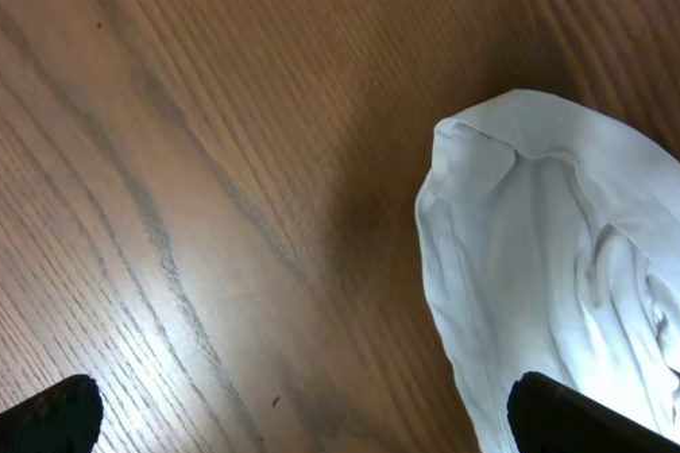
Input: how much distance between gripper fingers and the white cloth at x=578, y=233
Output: About 21.7 centimeters
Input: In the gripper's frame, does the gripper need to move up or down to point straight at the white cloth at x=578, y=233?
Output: Down
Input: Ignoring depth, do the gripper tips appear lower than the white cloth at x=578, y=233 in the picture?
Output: Yes
